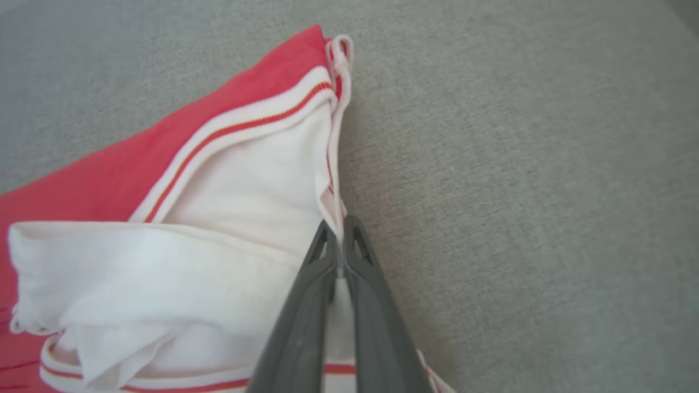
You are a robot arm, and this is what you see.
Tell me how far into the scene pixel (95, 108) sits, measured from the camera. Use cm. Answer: approx. 15.4 centimetres
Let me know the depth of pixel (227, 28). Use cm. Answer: approx. 15.7 centimetres
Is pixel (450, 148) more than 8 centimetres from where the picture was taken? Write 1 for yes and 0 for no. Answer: 1
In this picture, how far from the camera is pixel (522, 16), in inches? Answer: approx. 5.6 inches
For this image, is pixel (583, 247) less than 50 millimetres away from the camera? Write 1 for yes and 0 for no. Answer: 0
